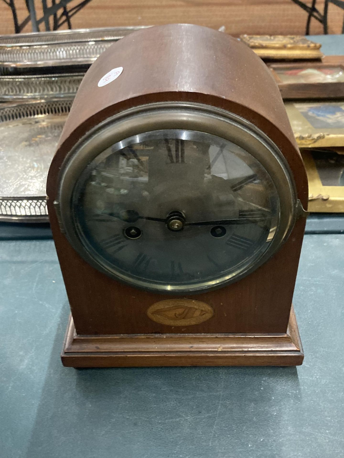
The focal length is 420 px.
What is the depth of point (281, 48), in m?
0.792
